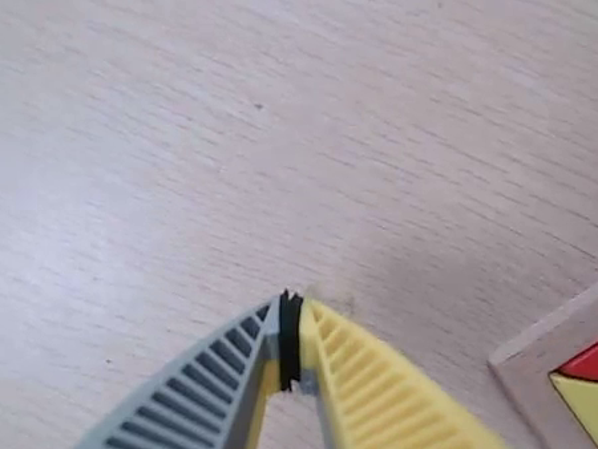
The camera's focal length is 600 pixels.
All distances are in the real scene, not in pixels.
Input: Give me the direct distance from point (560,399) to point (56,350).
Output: I'd say 132 mm.
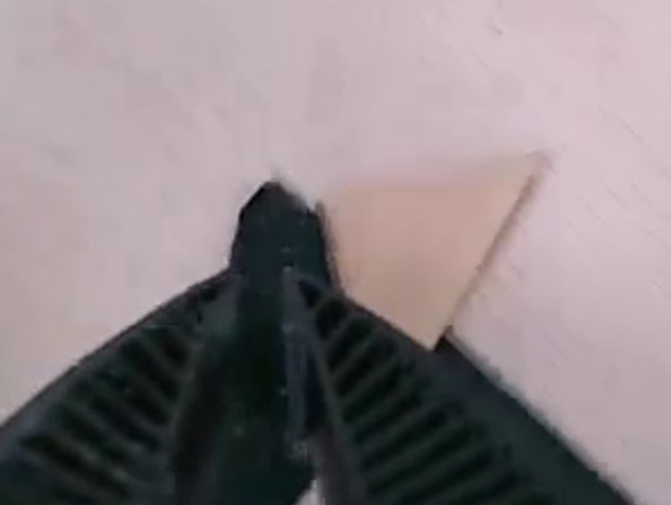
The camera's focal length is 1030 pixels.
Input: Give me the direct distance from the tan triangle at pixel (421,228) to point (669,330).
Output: I'd say 45 mm.
